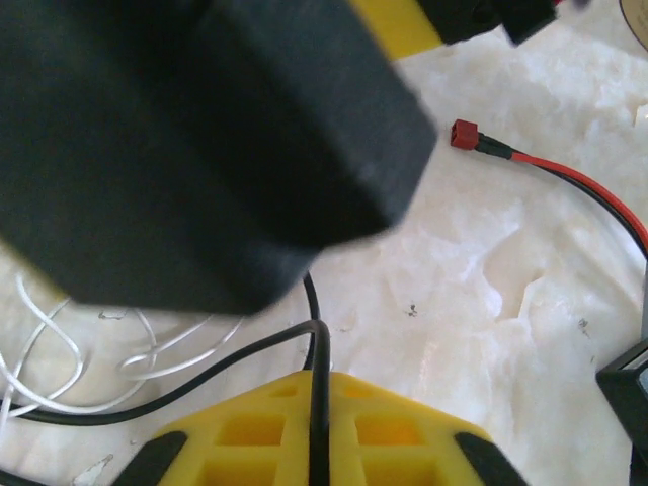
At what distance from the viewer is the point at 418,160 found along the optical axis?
0.120 ft

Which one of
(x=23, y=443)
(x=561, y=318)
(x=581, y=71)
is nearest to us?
(x=23, y=443)

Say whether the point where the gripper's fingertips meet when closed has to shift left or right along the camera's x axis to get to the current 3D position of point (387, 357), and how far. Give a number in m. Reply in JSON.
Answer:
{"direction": "right", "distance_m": 0.026}

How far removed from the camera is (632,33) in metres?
0.263

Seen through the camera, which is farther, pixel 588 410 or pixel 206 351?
pixel 588 410

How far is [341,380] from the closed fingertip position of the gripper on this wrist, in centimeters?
1.1

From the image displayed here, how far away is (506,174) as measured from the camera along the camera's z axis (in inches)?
7.79

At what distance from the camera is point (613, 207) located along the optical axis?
0.636 feet

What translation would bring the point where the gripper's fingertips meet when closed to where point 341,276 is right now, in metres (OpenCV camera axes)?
(0.009, -0.022, 0.067)

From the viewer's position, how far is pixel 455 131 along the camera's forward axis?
0.192 meters

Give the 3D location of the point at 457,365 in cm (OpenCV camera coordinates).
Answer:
(5.7, 4.8, 16.1)

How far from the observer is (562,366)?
6.80 inches

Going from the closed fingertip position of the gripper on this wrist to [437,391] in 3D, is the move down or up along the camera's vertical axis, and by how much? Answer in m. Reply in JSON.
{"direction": "down", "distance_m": 0.022}

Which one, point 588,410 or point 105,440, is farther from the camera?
point 588,410

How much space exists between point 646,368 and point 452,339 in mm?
80

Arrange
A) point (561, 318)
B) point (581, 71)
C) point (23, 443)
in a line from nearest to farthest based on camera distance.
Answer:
1. point (23, 443)
2. point (561, 318)
3. point (581, 71)

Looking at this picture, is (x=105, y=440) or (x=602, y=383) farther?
(x=602, y=383)

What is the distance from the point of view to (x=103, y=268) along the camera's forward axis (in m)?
0.041

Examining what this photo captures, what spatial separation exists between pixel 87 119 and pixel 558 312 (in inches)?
7.93

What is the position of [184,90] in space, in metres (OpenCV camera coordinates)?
(-0.010, -0.012, 0.030)

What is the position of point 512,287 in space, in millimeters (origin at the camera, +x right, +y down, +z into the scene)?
(88, 18, 179)

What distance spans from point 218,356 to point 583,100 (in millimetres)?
244

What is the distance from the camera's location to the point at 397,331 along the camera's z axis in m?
0.159

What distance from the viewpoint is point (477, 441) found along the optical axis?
62mm

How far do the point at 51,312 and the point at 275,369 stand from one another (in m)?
0.078

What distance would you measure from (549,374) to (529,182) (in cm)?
9.2
